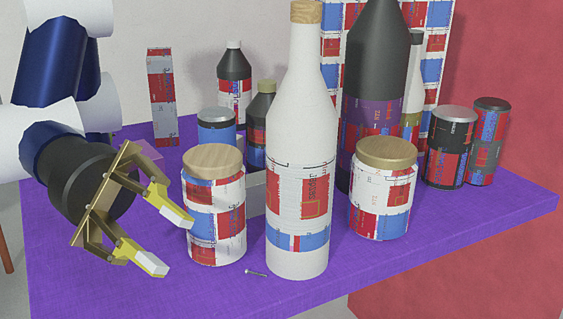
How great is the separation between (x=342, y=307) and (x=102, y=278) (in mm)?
1176

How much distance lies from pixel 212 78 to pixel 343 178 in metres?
0.548

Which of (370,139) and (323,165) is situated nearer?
(323,165)

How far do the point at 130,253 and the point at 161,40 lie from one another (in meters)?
0.730

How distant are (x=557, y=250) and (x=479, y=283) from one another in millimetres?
223

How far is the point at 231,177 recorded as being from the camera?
0.510 metres

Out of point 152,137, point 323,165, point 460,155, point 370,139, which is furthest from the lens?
point 152,137

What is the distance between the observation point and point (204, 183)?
0.500 metres

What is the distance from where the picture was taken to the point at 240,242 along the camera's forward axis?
0.553 meters

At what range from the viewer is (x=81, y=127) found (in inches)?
20.59

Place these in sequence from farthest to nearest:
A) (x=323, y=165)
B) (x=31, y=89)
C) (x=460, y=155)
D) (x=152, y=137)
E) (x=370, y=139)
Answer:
(x=152, y=137) → (x=460, y=155) → (x=370, y=139) → (x=31, y=89) → (x=323, y=165)

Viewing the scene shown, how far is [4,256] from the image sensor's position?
166.3 cm

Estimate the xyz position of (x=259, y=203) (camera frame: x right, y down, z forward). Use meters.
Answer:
(-0.031, 0.061, 0.646)

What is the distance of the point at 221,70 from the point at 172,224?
1.166ft

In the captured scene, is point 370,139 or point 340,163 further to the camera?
point 340,163

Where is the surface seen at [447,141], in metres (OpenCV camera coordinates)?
(0.245, -0.026, 0.684)

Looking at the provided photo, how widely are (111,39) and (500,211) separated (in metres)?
0.814

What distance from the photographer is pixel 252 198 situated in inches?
25.04

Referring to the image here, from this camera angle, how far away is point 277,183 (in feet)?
1.604

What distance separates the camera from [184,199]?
0.528 m

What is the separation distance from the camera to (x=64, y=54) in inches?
21.01

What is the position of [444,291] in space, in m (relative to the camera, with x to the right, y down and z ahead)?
(0.399, 0.323, 1.139)
